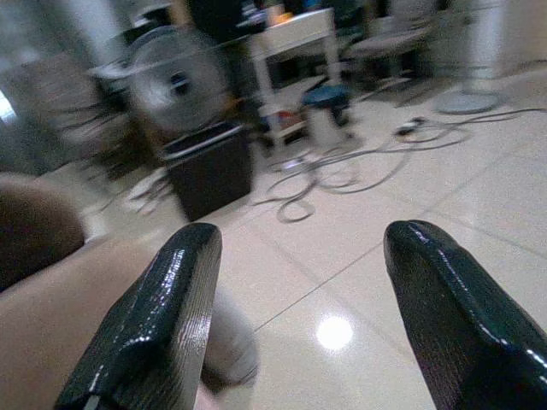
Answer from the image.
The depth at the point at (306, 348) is 0.979 m.
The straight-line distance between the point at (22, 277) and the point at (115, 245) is 0.274 m.
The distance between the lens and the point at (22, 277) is 0.980 m.
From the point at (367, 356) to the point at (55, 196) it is 0.976 m.
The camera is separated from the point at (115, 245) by 0.980 m.
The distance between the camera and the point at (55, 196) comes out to 1.004 m.
